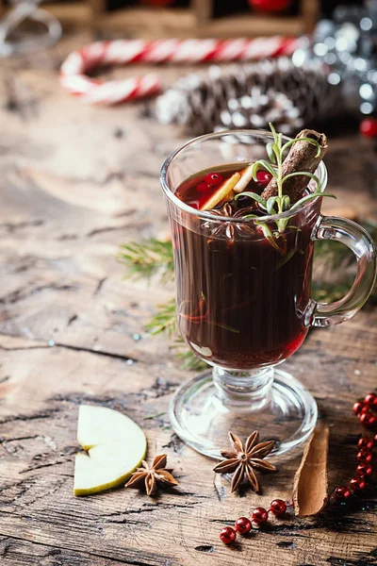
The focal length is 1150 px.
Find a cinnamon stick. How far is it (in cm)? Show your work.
Location: (312, 475)
Opposite edges: (304, 516), (321, 426)
Size in the image = √((321 - 304)² + (516 - 426)²) = 92 px
Physical size ≈ 3.8 cm
Distance = focal length × physical size / size in the image = 1150 × 3.8 / 92 = 47.5 cm
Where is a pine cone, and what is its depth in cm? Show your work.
Location: (239, 84)
Opposite edges: (158, 101), (337, 86)
Size in the image = √((337 - 158)² + (101 - 86)²) = 180 px
Physical size ≈ 11.1 cm
Distance = focal length × physical size / size in the image = 1150 × 11.1 / 180 = 70.9 cm
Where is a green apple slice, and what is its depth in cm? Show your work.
Location: (106, 449)
Opposite edges: (95, 492), (115, 410)
Size in the image = √((115 - 95)² + (492 - 410)²) = 84 px
Physical size ≈ 3.6 cm
Distance = focal length × physical size / size in the image = 1150 × 3.6 / 84 = 49.3 cm
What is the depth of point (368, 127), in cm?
71.4
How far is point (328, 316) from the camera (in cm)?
48.8
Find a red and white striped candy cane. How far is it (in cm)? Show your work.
Location: (155, 56)
Opposite edges: (60, 78), (296, 41)
Size in the image = √((296 - 60)² + (78 - 41)²) = 239 px
Physical size ≈ 16.6 cm
Distance = focal length × physical size / size in the image = 1150 × 16.6 / 239 = 79.9 cm
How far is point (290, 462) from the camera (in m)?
0.488
